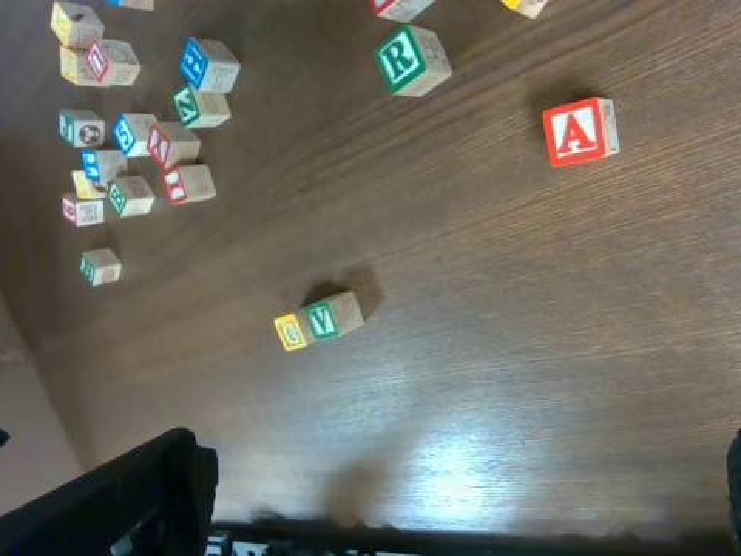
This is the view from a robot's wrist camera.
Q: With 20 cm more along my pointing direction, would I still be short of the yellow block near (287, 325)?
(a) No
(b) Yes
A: (b) Yes
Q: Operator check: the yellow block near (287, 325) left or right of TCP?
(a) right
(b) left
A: (b) left
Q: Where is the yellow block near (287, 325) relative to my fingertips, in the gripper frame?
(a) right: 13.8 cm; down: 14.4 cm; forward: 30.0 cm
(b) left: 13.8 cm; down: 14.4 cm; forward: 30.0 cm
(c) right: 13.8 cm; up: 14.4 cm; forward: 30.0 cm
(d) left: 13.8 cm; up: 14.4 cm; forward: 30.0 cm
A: (b) left: 13.8 cm; down: 14.4 cm; forward: 30.0 cm
